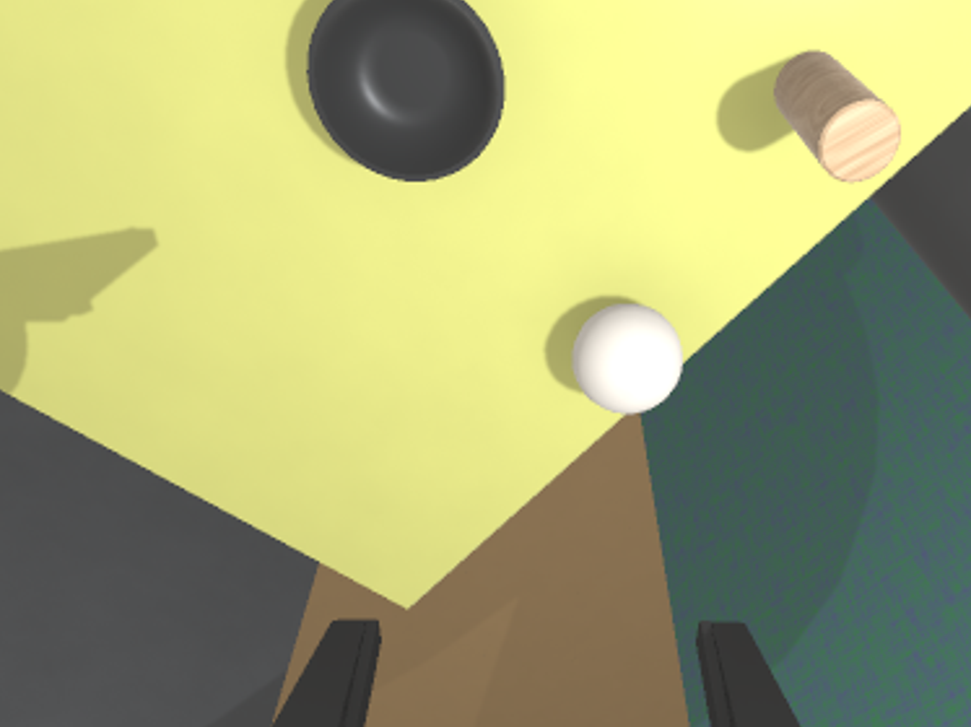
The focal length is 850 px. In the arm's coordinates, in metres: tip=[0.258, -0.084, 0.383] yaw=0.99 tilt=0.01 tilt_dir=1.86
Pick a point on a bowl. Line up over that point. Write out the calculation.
Bowl: pixel (406, 76)
Going straight down, the gripper lands at: (541, 76)
Gap right in the picture ≈ -0.060 m
Gap up in the picture ≈ 0.000 m
Picture right, in the arm's axes = (cos(yaw), sin(yaw)) = (cos(0.99), sin(0.99)) = (0.549, 0.836)
Picture up, in the arm's axes = (-sin(yaw), cos(yaw)) = (-0.836, 0.549)
Move = gap right * picture right + gap up * picture up = -0.060 * (0.549, 0.836) + 0.000 * (-0.836, 0.549) = (-0.033, -0.050) m
Goal = tip + move = (0.258, -0.084) + (-0.033, -0.050) = (0.225, -0.134) m
Length of the move = sqrt((-0.033)^2 + (-0.050)^2) = 0.060 m
Already lined up (within 0.02 m)? 0.060 >= 0.02, so no
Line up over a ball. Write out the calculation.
Ball: pixel (626, 359)
Going straight down, the gripper lands at: (541, 76)
Gap right in the picture ≈ 0.042 m
Gap up in the picture ≈ -0.116 m
Picture right, in the arm's axes = (cos(yaw), sin(yaw)) = (cos(0.99), sin(0.99)) = (0.549, 0.836)
Picture up, in the arm's axes = (-sin(yaw), cos(yaw)) = (-0.836, 0.549)
Move = gap right * picture right + gap up * picture up = 0.042 * (0.549, 0.836) + (-0.116) * (-0.836, 0.549) = (0.120, -0.029) m
Goal = tip + move = (0.258, -0.084) + (0.120, -0.029) = (0.378, -0.113) m
Length of the move = sqrt(0.120^2 + (-0.029)^2) = 0.123 m
Already lined up (within 0.02 m)? 0.123 >= 0.02, so no
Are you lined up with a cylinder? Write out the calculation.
Cylinder: pixel (837, 118)
Going straight down, the gripper lands at: (541, 76)
Gap right in the picture ≈ 0.110 m
Gap up in the picture ≈ 0.007 m, after correcting for the viewing angle (in raw pixels, the point is below the landing spot)
Picture right, in the arm's axes = (cos(yaw), sin(yaw)) = (cos(0.99), sin(0.99)) = (0.549, 0.836)
Picture up, in the arm's axes = (-sin(yaw), cos(yaw)) = (-0.836, 0.549)
Move = gap right * picture right + gap up * picture up = 0.110 * (0.549, 0.836) + 0.007 * (-0.836, 0.549) = (0.055, 0.096) m
Goal = tip + move = (0.258, -0.084) + (0.055, 0.096) = (0.313, 0.012) m
Length of the move = sqrt(0.055^2 + 0.096^2) = 0.111 m
Lined up (within 0.02 m)? 0.111 >= 0.02, so no
